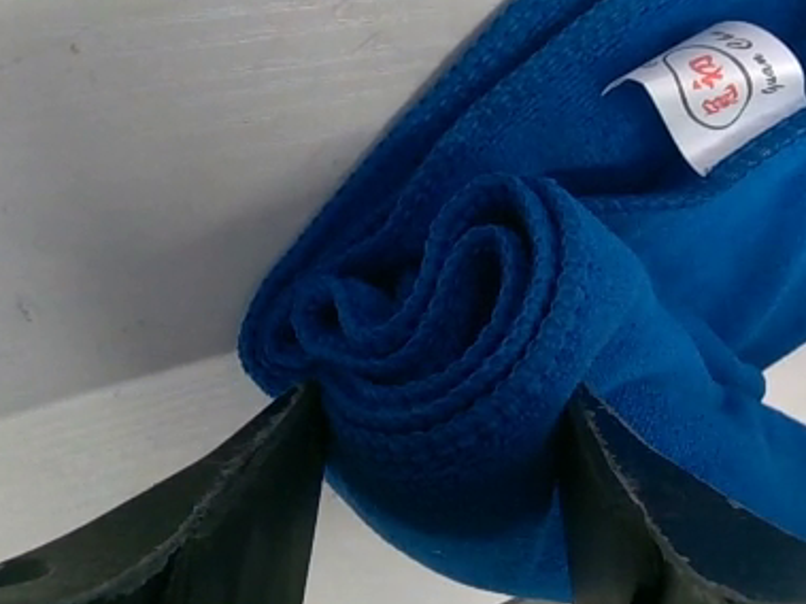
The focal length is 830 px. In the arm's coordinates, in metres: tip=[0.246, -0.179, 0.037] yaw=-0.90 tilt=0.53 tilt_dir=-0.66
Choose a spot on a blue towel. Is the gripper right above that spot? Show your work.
Blue towel: pixel (528, 245)
Where the gripper would land: (442, 388)
Error right in the picture ≈ 0.012 m
Error up in the picture ≈ 0.033 m
Picture right, in the arm's axes = (cos(yaw), sin(yaw)) = (cos(-0.90), sin(-0.90)) = (0.622, -0.783)
Picture up, in the arm's axes = (-sin(yaw), cos(yaw)) = (0.783, 0.622)
Move = error right * picture right + error up * picture up = 0.012 * (0.622, -0.783) + 0.033 * (0.783, 0.622) = (0.033, 0.011) m
Goal = tip + move = (0.246, -0.179) + (0.033, 0.011) = (0.279, -0.168) m
Distance to move = sqrt(0.033^2 + 0.011^2) = 0.035 m
Lined up (within 0.02 m)? 0.035 >= 0.02, so no
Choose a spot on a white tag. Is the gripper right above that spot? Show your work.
White tag: pixel (726, 84)
Where the gripper would land: (442, 388)
Error right in the picture ≈ 0.058 m
Error up in the picture ≈ 0.044 m
Picture right, in the arm's axes = (cos(yaw), sin(yaw)) = (cos(-0.90), sin(-0.90)) = (0.622, -0.783)
Picture up, in the arm's axes = (-sin(yaw), cos(yaw)) = (0.783, 0.622)
Move = error right * picture right + error up * picture up = 0.058 * (0.622, -0.783) + 0.044 * (0.783, 0.622) = (0.071, -0.018) m
Goal = tip + move = (0.246, -0.179) + (0.071, -0.018) = (0.317, -0.197) m
Distance to move = sqrt(0.071^2 + (-0.018)^2) = 0.073 m
Lined up (within 0.02 m)? 0.073 >= 0.02, so no
